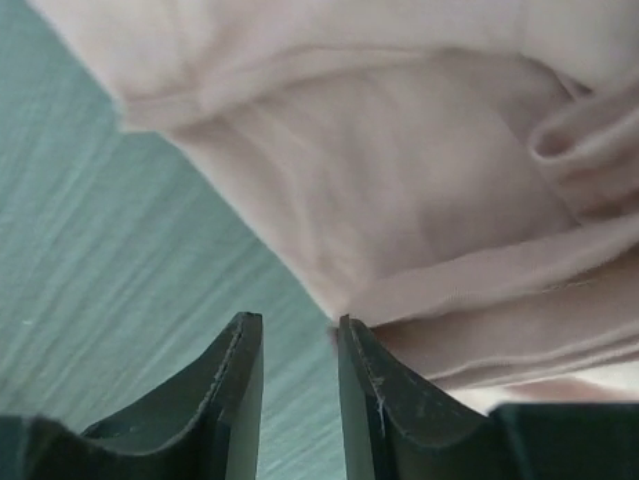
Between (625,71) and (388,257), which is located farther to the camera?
(388,257)

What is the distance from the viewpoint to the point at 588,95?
0.408 ft

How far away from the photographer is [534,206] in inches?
5.33

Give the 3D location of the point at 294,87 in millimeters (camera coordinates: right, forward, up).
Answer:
(-7, 161, 45)

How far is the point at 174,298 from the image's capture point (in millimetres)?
221

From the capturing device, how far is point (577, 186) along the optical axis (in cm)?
12.7

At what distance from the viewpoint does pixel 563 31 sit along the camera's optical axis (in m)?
0.125

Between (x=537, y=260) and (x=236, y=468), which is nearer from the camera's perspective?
(x=236, y=468)

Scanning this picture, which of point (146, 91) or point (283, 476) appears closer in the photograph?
point (146, 91)

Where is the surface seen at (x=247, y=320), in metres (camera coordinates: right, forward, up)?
(-0.018, 0.135, -0.020)

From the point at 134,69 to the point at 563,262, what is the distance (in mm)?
132

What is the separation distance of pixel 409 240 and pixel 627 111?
0.063m

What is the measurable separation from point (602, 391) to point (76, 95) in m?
0.196

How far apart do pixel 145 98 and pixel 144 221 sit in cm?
6.0

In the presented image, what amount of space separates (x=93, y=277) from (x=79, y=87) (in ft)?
0.262

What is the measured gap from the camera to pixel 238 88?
0.157 metres

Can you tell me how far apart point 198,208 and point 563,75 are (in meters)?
0.129

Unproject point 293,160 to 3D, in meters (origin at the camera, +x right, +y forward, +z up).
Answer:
(-0.008, 0.173, 0.025)

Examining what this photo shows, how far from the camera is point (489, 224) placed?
0.142 meters

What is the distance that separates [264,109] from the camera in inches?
6.58

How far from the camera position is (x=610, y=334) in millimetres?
121

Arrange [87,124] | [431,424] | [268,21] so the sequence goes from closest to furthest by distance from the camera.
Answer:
[431,424] < [268,21] < [87,124]

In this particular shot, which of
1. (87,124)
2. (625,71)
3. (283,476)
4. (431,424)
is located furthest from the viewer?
(283,476)
